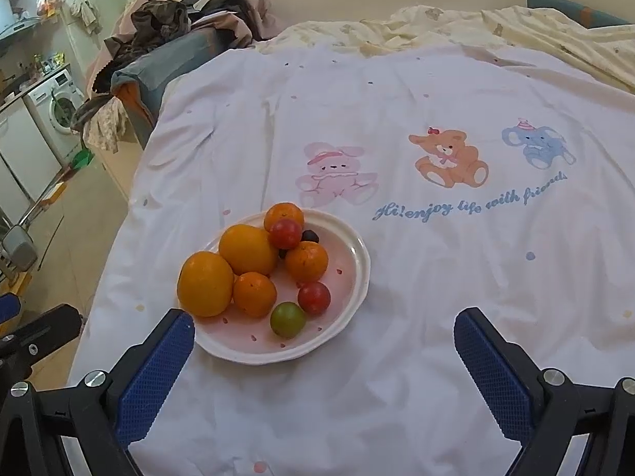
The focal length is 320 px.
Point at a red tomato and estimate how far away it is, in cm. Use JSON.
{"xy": [315, 298], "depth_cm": 28.5}
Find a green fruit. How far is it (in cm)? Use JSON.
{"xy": [289, 319], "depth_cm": 27.1}
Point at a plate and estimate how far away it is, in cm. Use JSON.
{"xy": [234, 337], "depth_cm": 28.2}
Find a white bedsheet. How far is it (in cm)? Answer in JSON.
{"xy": [375, 419], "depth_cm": 20.5}
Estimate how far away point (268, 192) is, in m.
0.424
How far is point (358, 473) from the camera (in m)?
0.170
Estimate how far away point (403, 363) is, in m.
0.239
